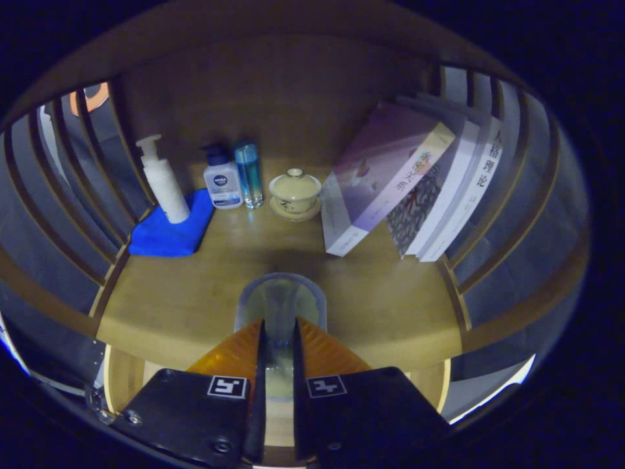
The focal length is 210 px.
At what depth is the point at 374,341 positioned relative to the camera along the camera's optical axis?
207 mm

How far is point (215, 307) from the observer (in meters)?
0.222

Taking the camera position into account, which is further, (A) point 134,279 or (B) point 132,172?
(B) point 132,172

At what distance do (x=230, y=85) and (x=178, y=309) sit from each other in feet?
1.204

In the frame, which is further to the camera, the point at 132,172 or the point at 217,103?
the point at 132,172

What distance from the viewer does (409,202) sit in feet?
0.912

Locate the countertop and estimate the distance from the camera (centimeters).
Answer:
[183,299], 22.1 centimeters

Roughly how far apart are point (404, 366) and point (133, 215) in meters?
0.489

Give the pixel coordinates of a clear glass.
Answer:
(281, 303)

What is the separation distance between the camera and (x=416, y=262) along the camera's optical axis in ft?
0.976

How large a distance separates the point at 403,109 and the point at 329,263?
0.262 meters

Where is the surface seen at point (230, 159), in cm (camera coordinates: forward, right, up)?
(30.1, -12.8, 14.0)

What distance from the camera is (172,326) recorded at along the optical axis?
19.0 centimetres

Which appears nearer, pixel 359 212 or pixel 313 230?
pixel 359 212

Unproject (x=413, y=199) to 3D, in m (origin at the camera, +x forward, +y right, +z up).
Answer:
(0.267, 0.145, 0.055)

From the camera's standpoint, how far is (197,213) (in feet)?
1.042

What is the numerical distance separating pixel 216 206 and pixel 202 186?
59 millimetres

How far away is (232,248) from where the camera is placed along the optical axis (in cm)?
29.4

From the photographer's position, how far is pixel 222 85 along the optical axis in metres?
0.204
